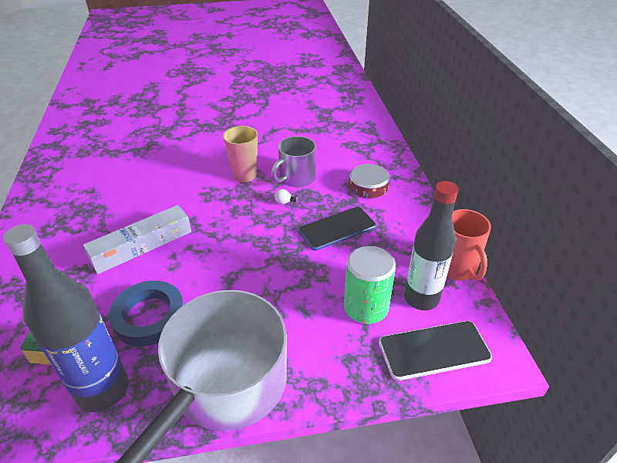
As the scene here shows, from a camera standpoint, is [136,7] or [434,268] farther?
[136,7]

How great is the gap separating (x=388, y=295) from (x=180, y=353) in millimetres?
325

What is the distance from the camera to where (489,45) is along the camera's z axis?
119.2 centimetres

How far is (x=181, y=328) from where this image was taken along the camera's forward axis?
718 mm

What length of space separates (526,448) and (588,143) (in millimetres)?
768

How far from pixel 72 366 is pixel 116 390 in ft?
0.314

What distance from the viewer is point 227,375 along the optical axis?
72.5 centimetres

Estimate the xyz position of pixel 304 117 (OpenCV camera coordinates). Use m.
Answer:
(-0.011, -0.295, 1.286)

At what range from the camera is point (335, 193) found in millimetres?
1051

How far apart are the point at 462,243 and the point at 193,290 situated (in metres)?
0.459

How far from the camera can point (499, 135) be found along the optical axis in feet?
3.844

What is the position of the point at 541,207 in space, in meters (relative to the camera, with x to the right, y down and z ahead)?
(0.488, -0.049, 1.038)

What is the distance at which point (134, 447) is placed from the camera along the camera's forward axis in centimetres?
54.0

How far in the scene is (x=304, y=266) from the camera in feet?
2.929

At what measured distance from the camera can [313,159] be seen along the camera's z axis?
1.041m

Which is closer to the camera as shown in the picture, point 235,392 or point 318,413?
point 235,392

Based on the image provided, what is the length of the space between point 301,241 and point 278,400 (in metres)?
0.329

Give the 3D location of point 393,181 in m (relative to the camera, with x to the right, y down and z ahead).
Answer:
(0.186, -0.108, 1.080)

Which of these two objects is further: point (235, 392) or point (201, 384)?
point (201, 384)

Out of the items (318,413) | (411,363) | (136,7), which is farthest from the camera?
(136,7)

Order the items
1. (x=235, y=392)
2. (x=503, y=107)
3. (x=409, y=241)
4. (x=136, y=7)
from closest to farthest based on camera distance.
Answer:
(x=235, y=392) → (x=409, y=241) → (x=503, y=107) → (x=136, y=7)

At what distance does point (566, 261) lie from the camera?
38.48 inches

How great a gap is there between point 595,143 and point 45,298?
885mm
